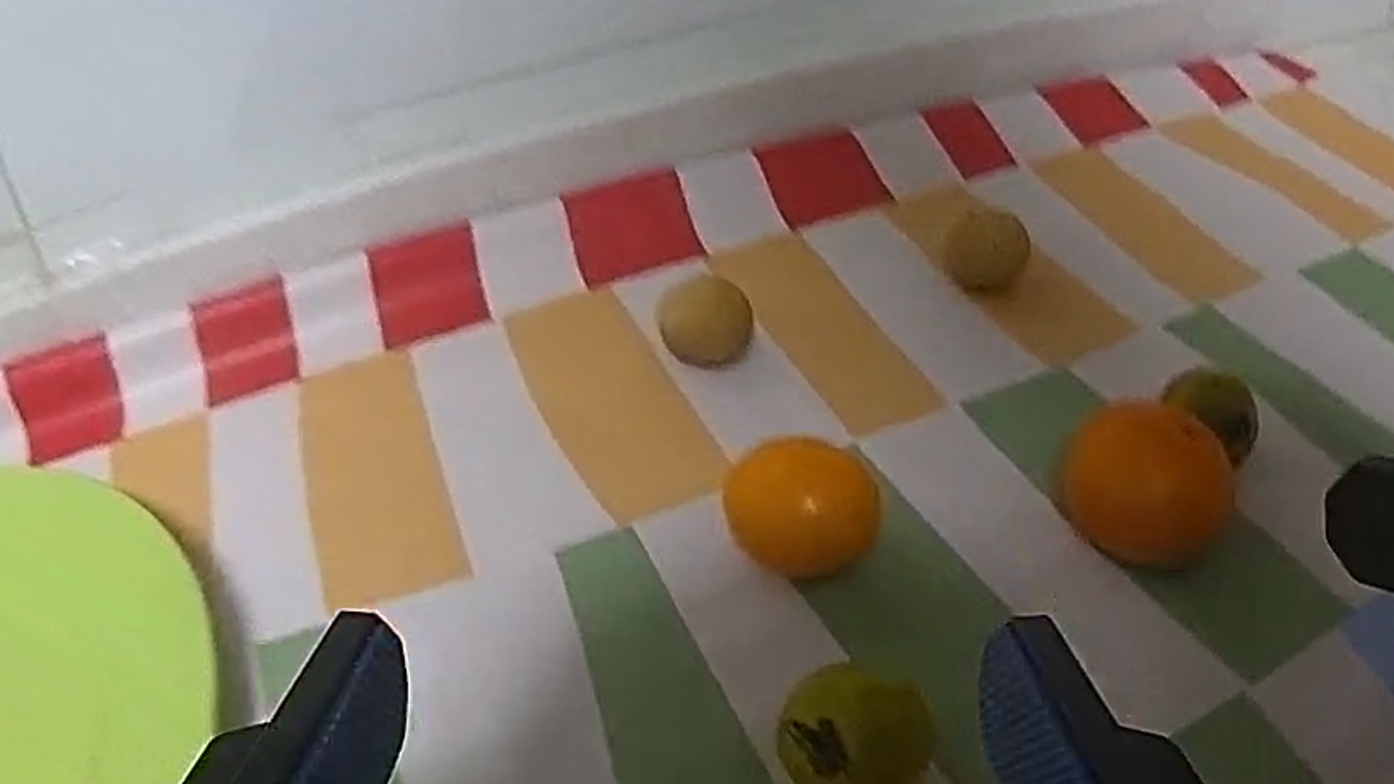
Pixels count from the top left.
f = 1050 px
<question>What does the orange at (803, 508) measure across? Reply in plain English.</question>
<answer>My estimate is 34 millimetres.</answer>
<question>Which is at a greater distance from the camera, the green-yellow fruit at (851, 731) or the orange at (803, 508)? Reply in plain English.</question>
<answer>The orange is deeper.</answer>
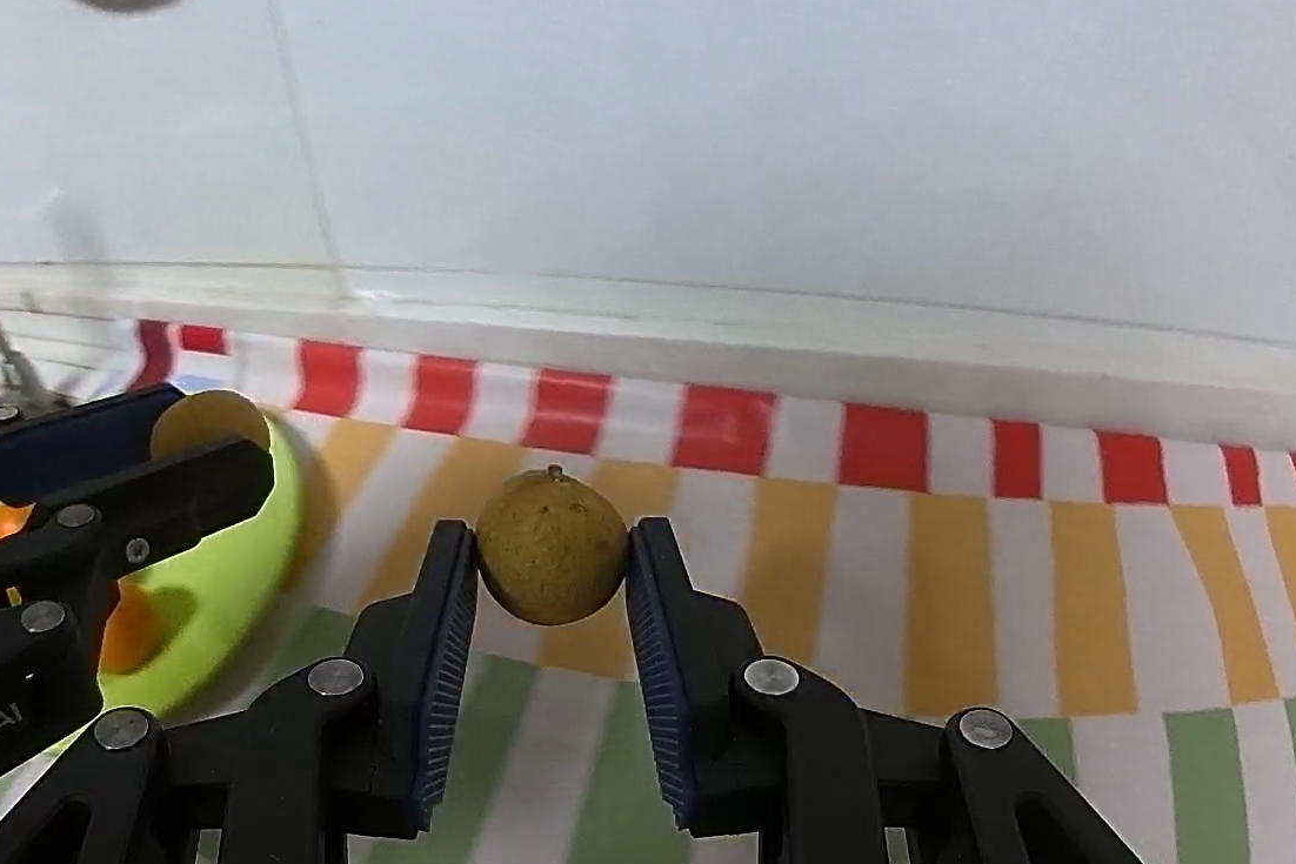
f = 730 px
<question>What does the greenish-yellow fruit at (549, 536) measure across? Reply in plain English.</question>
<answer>My estimate is 26 millimetres.</answer>
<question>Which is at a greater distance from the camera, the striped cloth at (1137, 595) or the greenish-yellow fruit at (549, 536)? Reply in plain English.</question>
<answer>The striped cloth is deeper.</answer>
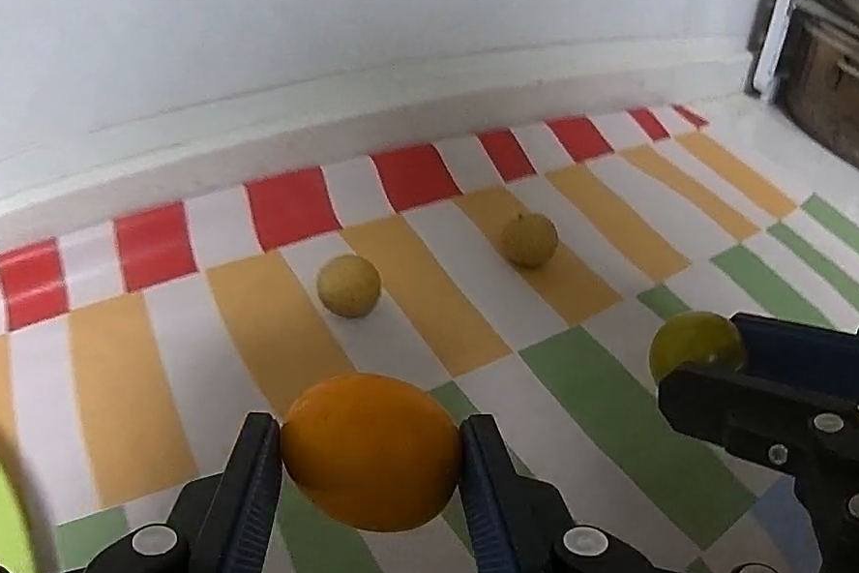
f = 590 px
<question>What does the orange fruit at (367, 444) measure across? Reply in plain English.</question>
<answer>My estimate is 36 millimetres.</answer>
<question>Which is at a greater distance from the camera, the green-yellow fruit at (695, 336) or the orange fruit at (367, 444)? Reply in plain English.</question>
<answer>The green-yellow fruit is deeper.</answer>
